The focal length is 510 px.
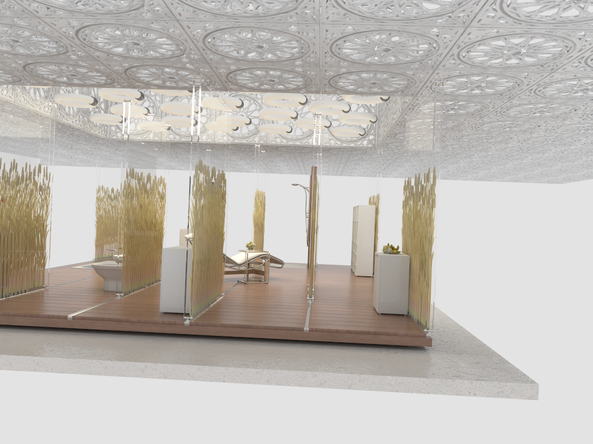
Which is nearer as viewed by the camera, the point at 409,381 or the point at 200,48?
the point at 409,381

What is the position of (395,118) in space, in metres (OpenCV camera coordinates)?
(1.65, -1.73, 8.55)

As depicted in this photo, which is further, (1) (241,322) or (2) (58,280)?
(2) (58,280)

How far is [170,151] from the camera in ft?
44.9

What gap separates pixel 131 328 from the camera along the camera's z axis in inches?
210

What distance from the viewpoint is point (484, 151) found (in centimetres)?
1138

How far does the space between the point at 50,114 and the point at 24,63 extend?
4.16 feet

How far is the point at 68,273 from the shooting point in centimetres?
903

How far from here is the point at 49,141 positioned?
23.4ft

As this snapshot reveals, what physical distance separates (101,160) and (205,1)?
602cm

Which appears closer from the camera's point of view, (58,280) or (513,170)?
(58,280)

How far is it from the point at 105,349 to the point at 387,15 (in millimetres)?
3849

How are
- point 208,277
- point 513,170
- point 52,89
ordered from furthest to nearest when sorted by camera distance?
1. point 513,170
2. point 52,89
3. point 208,277

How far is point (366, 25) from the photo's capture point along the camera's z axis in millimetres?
4374

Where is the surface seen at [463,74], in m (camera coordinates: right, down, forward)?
(1.85, -1.63, 5.68)

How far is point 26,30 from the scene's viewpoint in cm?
485

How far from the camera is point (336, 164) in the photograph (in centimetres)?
1512

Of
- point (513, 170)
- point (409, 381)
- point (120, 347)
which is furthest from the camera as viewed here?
point (513, 170)

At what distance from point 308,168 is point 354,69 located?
36.0ft

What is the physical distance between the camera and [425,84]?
6.14 m

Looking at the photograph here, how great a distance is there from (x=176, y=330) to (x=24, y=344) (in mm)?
1401

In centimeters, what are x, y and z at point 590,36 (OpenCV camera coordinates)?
(253, -160, 443)

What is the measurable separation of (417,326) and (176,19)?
3.91 meters
